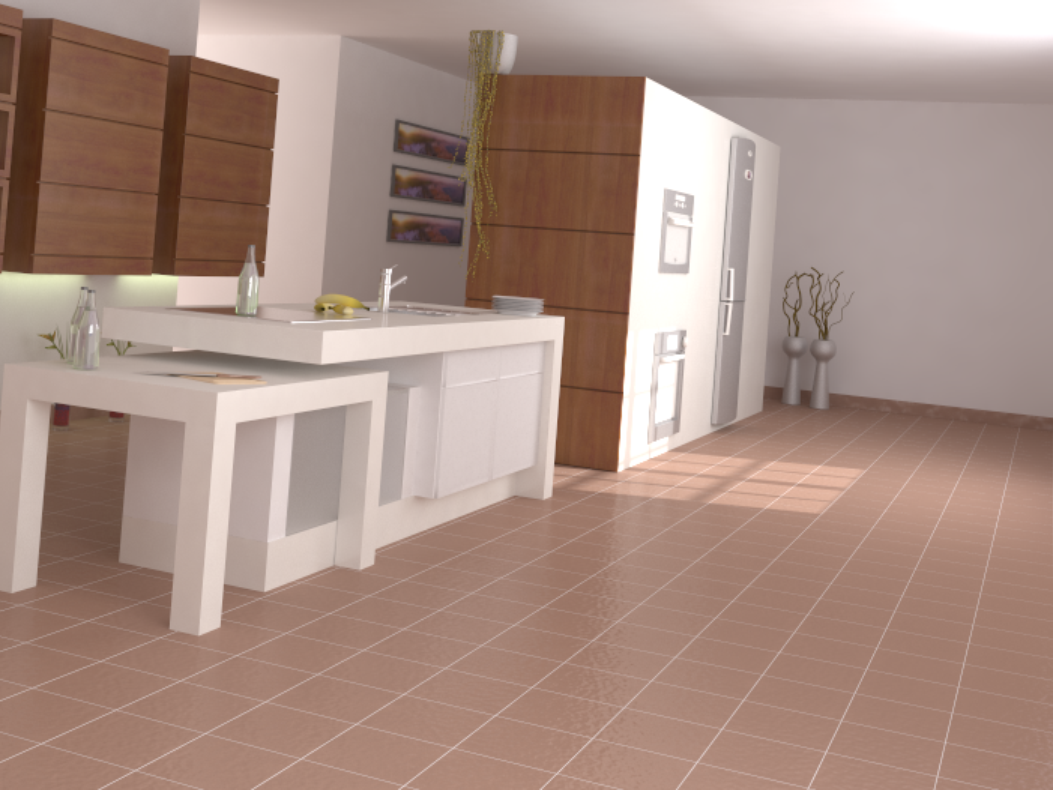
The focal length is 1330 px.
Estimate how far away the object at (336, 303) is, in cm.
490.2
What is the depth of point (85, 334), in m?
3.829
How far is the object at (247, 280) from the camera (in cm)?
436.4
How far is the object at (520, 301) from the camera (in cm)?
583.3
